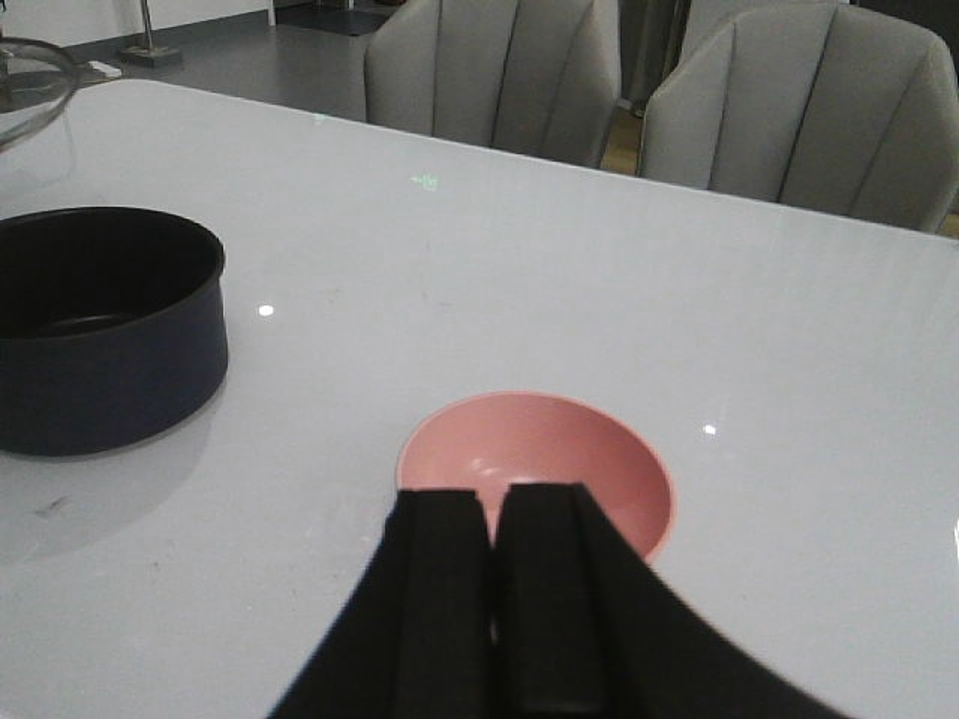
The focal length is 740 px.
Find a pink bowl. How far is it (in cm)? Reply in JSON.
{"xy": [487, 442], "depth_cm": 40.7}
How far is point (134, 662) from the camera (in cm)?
32.1
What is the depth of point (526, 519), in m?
0.098
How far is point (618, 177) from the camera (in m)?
0.880
